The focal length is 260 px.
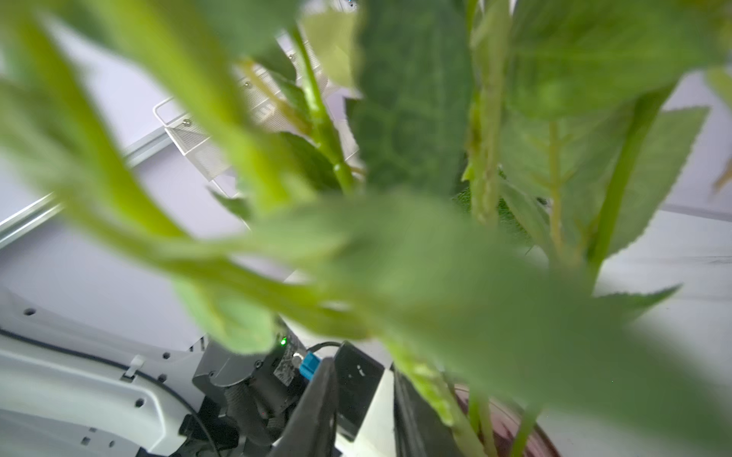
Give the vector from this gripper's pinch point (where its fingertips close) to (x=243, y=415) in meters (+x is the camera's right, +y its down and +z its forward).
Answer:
(-0.088, 0.082, 0.095)

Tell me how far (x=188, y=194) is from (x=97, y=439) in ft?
1.378

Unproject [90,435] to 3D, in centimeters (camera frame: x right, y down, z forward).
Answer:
(-26.8, 19.5, 25.3)

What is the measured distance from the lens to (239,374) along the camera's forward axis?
17.3 centimetres

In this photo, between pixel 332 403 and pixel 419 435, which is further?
pixel 332 403

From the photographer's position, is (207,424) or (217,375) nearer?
(217,375)

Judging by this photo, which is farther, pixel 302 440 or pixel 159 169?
pixel 159 169

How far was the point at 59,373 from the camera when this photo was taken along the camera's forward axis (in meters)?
0.185

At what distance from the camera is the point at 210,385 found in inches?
7.18

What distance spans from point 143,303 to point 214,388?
548 mm

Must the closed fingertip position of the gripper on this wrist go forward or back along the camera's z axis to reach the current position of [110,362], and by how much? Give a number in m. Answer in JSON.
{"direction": "forward", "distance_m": 0.108}

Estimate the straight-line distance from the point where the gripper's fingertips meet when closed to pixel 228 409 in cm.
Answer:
15.2

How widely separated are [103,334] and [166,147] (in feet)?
1.394

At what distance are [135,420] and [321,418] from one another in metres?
0.240

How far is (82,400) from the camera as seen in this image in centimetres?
19.3

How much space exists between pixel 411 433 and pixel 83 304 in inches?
28.87

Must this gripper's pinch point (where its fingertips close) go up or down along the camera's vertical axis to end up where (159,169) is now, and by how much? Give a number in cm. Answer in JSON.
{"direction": "up", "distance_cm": 15.6}

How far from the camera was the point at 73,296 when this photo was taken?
19.75 inches

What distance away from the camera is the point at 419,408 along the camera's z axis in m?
0.068

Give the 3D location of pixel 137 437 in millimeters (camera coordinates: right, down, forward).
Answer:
(-189, 167, 215)

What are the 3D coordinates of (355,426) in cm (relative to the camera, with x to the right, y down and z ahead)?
(-0.3, 8.4, 11.4)

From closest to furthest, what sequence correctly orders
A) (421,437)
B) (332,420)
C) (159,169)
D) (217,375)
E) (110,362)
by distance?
(421,437) < (332,420) < (217,375) < (110,362) < (159,169)

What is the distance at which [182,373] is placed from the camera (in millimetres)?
222

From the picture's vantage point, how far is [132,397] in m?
0.200

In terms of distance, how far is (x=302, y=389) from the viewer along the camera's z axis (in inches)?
8.22

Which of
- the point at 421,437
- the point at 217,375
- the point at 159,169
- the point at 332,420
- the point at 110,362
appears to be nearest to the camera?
the point at 421,437

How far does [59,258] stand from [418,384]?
2.311ft
